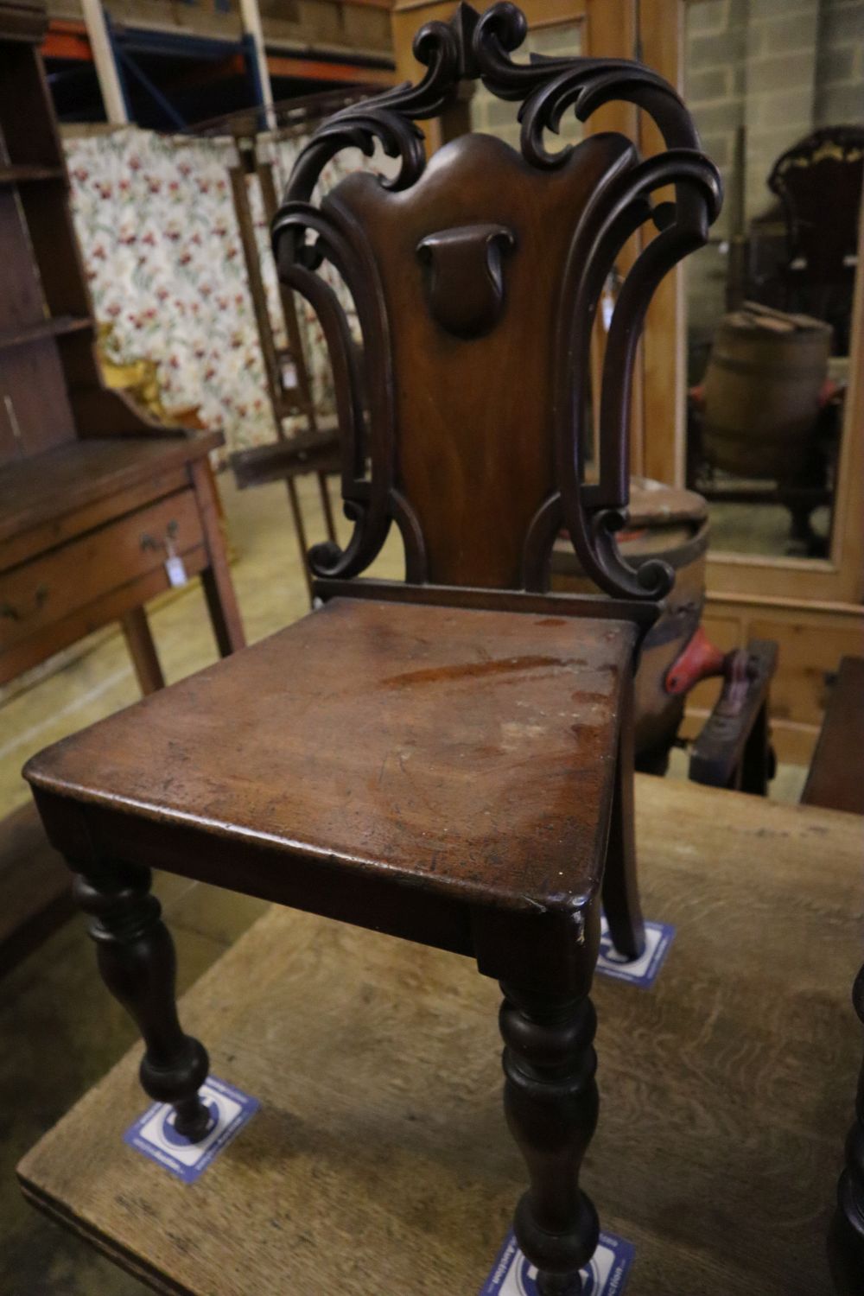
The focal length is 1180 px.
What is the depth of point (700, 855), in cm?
140.4
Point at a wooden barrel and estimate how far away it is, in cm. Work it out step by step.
Position in the image: (682, 609)
Edges: (645, 765), (651, 479)
Apparent size = √((651 - 645)² + (765 - 479)²) = 286 px
Real size ≈ 38.0 cm
Depth = focal length · real size / apparent size = 1180 · 38.0 / 286 = 156.8 cm
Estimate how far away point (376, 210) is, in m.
1.149
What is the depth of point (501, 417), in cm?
114.3
